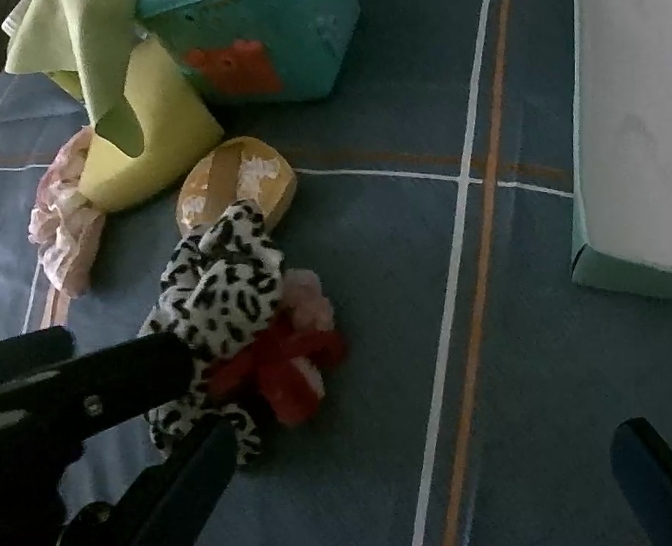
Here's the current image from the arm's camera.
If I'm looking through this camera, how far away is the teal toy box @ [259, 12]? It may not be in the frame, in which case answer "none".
14.4 cm

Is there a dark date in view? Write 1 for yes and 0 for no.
0

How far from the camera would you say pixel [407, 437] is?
13.2 cm

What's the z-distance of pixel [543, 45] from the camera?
16.6 cm

